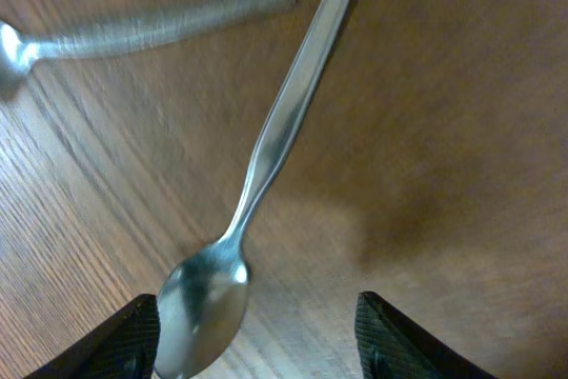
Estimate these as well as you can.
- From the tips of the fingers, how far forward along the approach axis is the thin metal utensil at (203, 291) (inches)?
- approx. 0.7 inches
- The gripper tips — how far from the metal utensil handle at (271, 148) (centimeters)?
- approx. 4.9 centimeters
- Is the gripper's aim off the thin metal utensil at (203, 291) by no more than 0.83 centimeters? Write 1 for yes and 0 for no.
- 0
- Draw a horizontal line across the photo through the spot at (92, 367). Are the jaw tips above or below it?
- above
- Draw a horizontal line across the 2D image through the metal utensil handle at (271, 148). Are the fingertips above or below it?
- below
